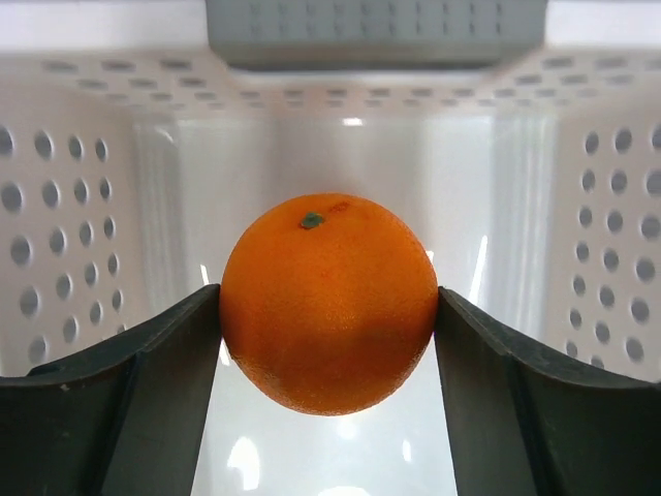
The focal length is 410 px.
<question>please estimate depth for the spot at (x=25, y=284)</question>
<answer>About 114 mm.</answer>
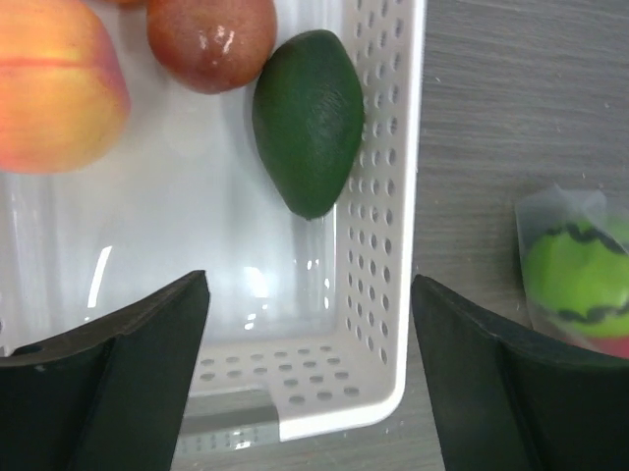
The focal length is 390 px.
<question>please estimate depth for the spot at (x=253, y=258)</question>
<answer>About 247 mm.</answer>
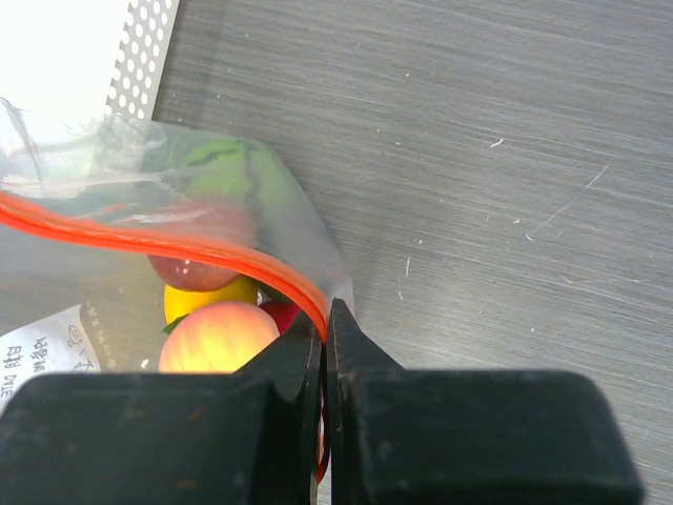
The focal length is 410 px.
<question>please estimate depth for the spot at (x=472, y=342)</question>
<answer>About 364 mm.</answer>
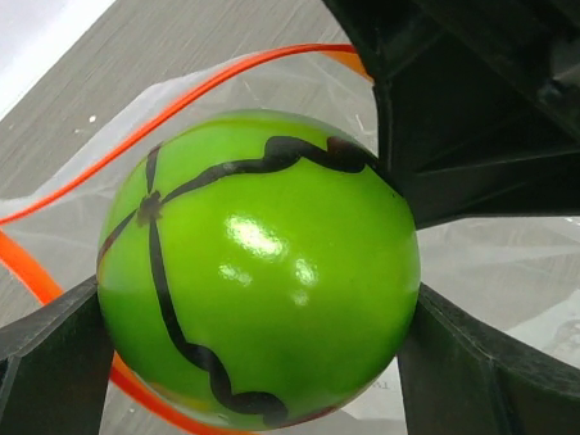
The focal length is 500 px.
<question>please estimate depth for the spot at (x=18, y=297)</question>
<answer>About 402 mm.</answer>
